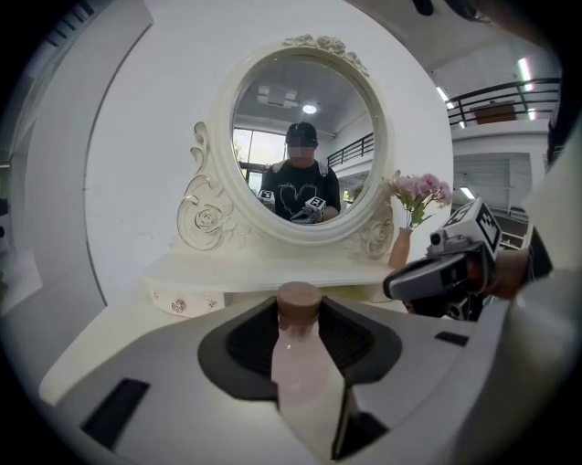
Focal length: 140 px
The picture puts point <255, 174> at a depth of 332 millimeters.
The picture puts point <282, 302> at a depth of 98 millimeters.
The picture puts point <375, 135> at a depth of 374 millimeters.
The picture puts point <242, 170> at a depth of 318 millimeters.
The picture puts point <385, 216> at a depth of 408 millimeters.
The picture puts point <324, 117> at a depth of 341 millimeters.
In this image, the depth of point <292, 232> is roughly 343 millimeters.
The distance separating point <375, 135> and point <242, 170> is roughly 454 millimeters.
